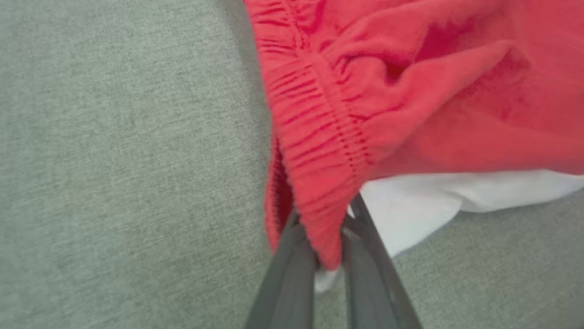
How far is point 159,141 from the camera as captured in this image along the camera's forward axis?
0.119 meters

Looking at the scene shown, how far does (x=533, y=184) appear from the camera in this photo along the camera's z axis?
0.115 m

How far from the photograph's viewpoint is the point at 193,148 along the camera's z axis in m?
0.118

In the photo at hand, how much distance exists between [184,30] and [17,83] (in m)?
0.076

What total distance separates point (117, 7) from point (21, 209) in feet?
0.355

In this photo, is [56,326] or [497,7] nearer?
[56,326]

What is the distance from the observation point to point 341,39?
0.110 m

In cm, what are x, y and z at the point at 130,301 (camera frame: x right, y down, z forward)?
(-5.0, 4.2, 9.6)

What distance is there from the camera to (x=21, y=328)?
0.093 meters

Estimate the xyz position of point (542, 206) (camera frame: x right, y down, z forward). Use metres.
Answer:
(0.107, 0.018, 0.117)

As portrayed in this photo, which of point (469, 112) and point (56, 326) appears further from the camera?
point (469, 112)

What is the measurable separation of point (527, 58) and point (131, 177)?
180 millimetres

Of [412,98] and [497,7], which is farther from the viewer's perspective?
[497,7]

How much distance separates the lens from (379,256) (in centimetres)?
6.8

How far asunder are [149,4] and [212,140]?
0.308 feet

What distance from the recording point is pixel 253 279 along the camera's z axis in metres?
0.098

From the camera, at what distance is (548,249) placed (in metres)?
0.110

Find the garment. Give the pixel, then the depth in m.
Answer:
[445,60], 0.108 m
